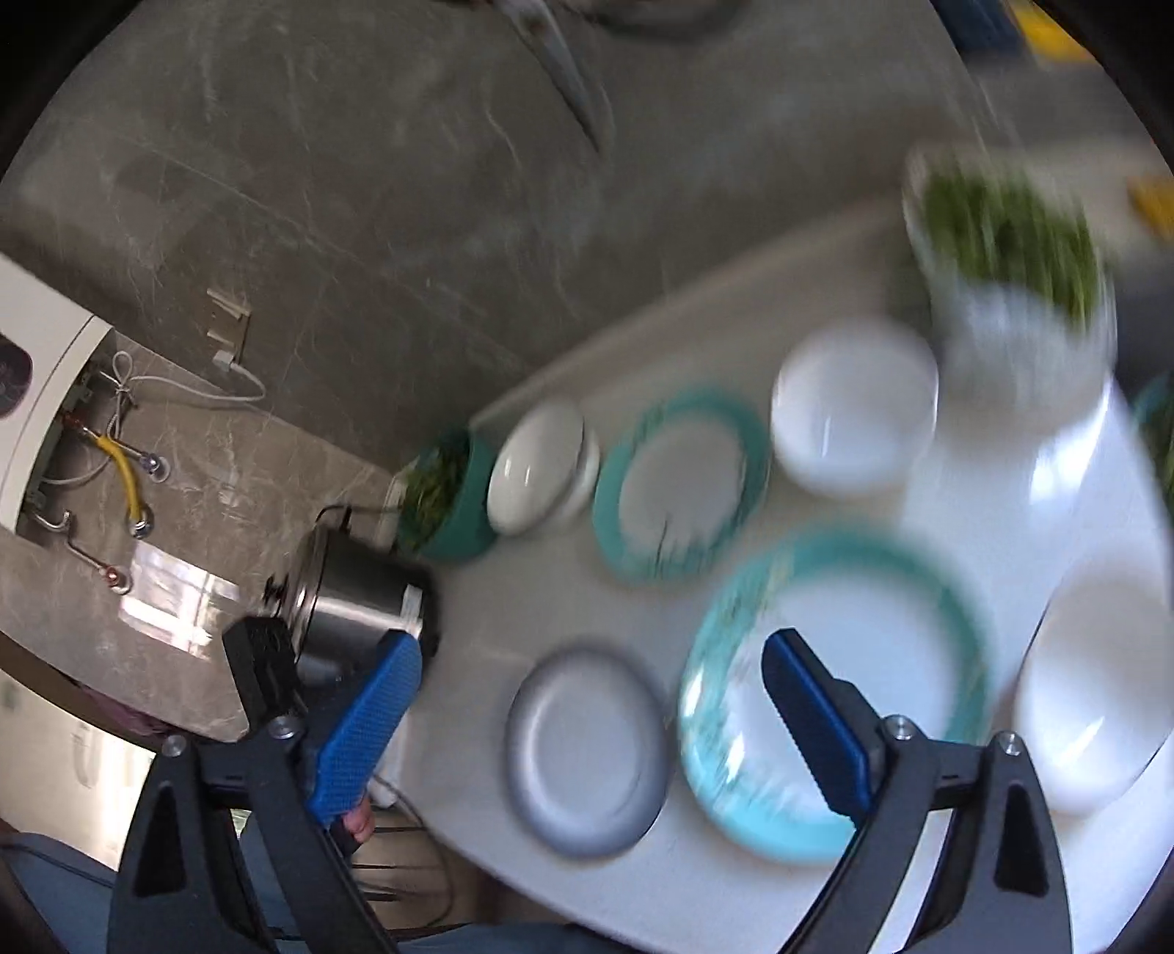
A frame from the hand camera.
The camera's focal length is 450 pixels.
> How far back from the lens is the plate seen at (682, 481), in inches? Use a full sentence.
The camera is separated from the plate seen at (682, 481) by 15.0 in.
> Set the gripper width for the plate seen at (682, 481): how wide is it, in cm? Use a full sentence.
The real width of the plate seen at (682, 481) is roughly 18.0 cm.
